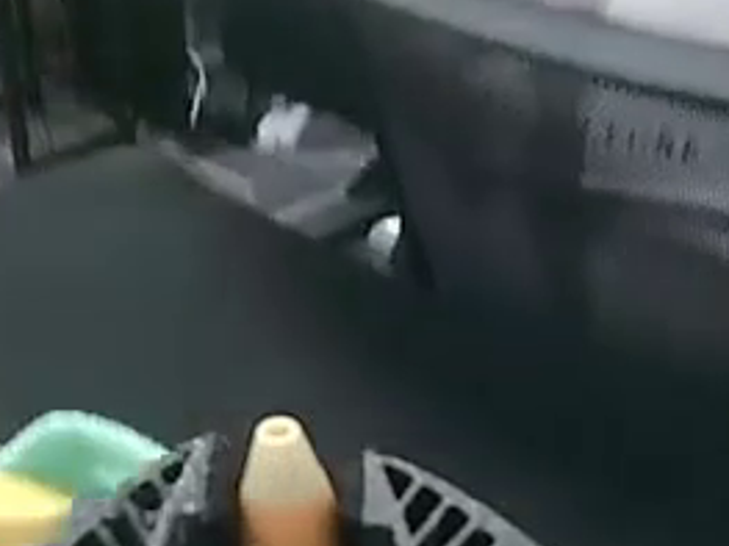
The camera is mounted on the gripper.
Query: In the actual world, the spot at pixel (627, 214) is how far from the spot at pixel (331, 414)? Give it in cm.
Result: ~17.5 centimetres
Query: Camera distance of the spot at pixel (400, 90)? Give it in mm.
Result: It's roughly 662 millimetres from the lens.
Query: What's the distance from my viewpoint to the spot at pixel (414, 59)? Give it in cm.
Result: Its depth is about 63.1 centimetres.
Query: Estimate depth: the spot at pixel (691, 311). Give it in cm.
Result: Depth: 61.3 centimetres.
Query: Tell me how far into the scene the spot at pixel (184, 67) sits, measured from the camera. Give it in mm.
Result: Approximately 2320 millimetres.
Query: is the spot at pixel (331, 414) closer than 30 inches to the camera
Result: Yes.
